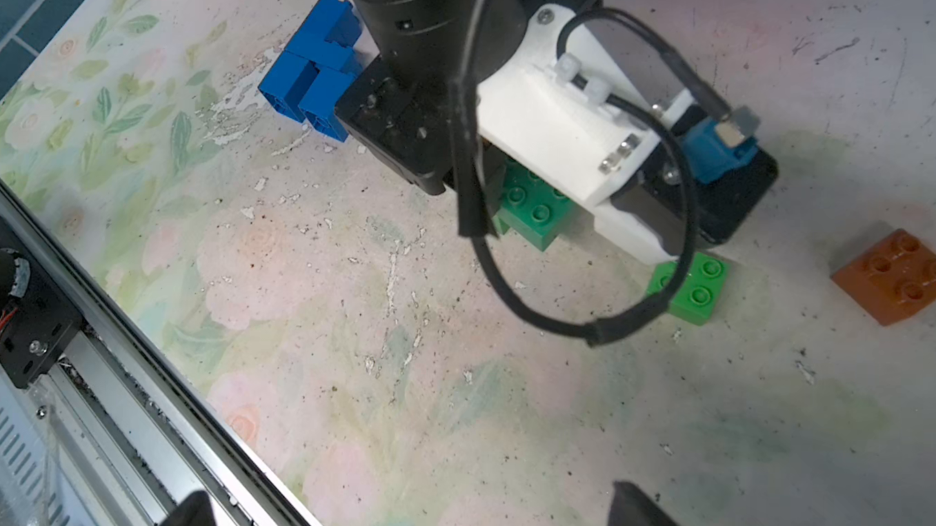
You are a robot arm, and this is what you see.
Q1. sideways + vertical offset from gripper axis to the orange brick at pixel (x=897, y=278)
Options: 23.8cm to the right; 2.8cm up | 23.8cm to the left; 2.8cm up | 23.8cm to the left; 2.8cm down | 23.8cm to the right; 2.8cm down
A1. 23.8cm to the right; 2.8cm down

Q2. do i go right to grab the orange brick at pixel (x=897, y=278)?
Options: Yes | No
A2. Yes

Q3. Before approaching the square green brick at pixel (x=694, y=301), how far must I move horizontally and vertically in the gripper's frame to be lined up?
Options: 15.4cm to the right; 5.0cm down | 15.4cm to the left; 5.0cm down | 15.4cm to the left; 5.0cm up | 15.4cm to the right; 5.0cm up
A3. 15.4cm to the right; 5.0cm down

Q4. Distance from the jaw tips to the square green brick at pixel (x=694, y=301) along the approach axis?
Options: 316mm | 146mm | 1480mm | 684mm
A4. 146mm

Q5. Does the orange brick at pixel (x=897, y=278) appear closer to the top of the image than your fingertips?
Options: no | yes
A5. yes

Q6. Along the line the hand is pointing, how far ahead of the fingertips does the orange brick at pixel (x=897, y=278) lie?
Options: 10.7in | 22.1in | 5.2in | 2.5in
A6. 5.2in

